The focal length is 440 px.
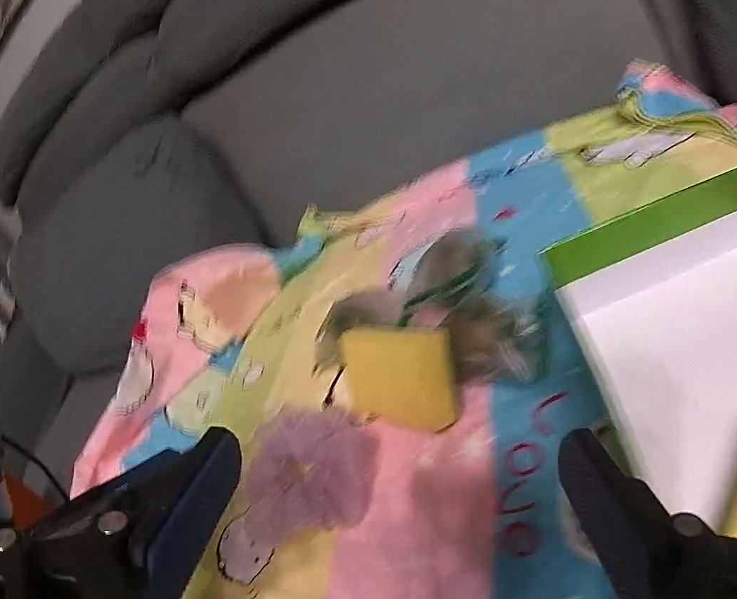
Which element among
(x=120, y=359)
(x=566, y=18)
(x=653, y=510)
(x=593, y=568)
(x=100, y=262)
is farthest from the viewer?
(x=120, y=359)

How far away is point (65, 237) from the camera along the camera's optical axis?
668 mm

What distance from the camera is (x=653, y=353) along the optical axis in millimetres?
234

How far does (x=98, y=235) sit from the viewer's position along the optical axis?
0.628 meters

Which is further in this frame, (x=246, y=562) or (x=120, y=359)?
(x=120, y=359)

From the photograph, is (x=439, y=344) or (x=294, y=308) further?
(x=294, y=308)

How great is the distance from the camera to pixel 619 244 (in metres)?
0.245

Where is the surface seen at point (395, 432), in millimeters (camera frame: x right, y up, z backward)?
(20, -99, -316)

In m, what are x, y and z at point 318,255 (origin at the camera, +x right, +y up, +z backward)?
(-0.079, 0.070, -0.688)

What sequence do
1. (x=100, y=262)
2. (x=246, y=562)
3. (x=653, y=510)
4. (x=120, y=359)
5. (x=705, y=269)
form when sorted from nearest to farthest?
(x=653, y=510)
(x=705, y=269)
(x=246, y=562)
(x=100, y=262)
(x=120, y=359)

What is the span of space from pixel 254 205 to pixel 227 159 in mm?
98

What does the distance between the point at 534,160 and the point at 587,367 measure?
0.333 m

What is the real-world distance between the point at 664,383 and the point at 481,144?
0.465 m

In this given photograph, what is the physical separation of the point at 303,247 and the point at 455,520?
0.545m

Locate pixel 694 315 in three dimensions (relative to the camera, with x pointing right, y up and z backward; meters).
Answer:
(0.216, -0.009, -0.231)

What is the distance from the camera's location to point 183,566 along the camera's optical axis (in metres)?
0.075

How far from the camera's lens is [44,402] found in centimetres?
88.0

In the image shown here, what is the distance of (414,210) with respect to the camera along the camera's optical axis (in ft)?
1.955

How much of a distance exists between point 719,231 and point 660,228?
0.056 metres

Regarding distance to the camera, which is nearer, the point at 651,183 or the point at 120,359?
the point at 651,183

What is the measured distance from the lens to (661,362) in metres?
0.227

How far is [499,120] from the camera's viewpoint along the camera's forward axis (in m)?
0.564

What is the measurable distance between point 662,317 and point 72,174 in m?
1.017
